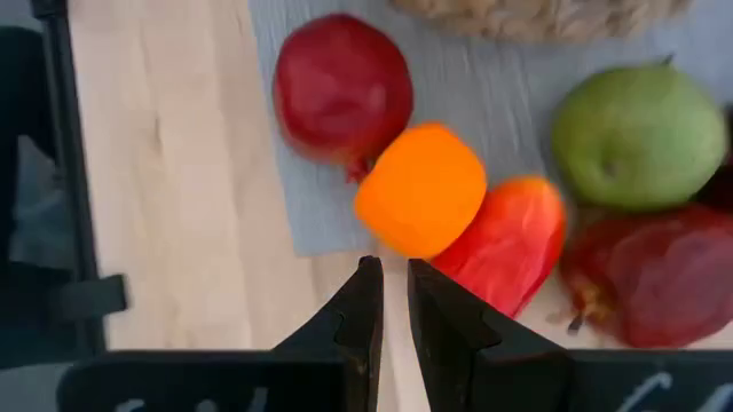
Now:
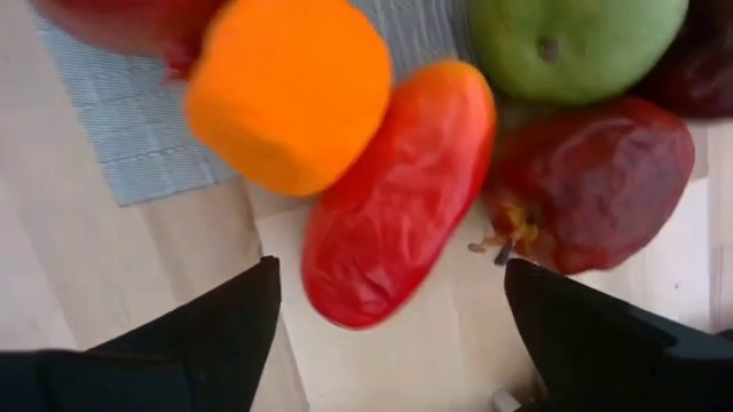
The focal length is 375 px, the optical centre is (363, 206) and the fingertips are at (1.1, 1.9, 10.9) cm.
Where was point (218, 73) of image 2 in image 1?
[377, 183]
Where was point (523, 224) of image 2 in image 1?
[594, 302]
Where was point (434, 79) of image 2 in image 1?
[516, 189]
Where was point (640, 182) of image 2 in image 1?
[696, 276]
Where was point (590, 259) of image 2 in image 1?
[653, 337]
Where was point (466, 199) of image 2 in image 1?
[540, 275]
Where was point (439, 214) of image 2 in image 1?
[517, 283]
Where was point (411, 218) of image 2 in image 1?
[495, 282]
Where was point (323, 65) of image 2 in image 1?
[443, 181]
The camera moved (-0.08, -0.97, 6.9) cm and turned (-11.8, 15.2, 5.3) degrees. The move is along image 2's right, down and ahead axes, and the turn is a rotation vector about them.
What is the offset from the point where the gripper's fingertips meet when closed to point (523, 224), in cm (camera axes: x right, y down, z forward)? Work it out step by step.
In image 1: (594, 302)
Lens distortion: small
With the camera's turn undone = (594, 302) rotated by (11.8, -15.2, -5.3) degrees = (473, 202)
Parallax in x = 473 − 523 = -50 px
Pixels from centre = 473 − 363 = 110 px
Depth = (focal length × move right − pixels from centre × move ahead) ÷ parallax = (375 × (-0.08) − 110 × 6.9) ÷ (-50) = (-30 − 759) ÷ (-50) = -789 ÷ (-50) = 15.8 cm
Right of the camera = (x − centre x) × depth ÷ focal length = (523 − 363) × 15.8 ÷ 375 = 6.7 cm
Down from the camera = (y − centre y) × depth ÷ focal length = (224 − 206) × 15.8 ÷ 375 = 0.8 cm
From the fingertips = (right, down, depth) − fingertips = (6.7, 0.8, 15.8) − (1.1, 1.9, 10.9) = (5.6, -1.1, 4.9) cm
If I closed now, would that point be between the fingertips? no
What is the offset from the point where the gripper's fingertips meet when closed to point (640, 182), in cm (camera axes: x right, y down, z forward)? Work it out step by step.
In image 1: (696, 276)
Lens distortion: small
With the camera's turn undone = (696, 276) rotated by (11.8, -15.2, -5.3) degrees = (548, 171)
Parallax in x = 548 − 640 = -92 px
Pixels from centre = 548 − 363 = 185 px
Depth = (focal length × move right − pixels from centre × move ahead) ÷ parallax = (375 × (-0.08) − 185 × 6.9) ÷ (-92) = (-30 − 1276.5) ÷ (-92) = -1306.5 ÷ (-92) = 14.2 cm
Right of the camera ≈ 10.7 cm
Down from the camera ≈ -0.9 cm
From the fingertips = (right, down, depth) − fingertips = (10.7, -0.9, 14.2) − (1.1, 1.9, 10.9) = (9.6, -2.8, 3.3) cm
If I closed now, would that point be between the fingertips? no
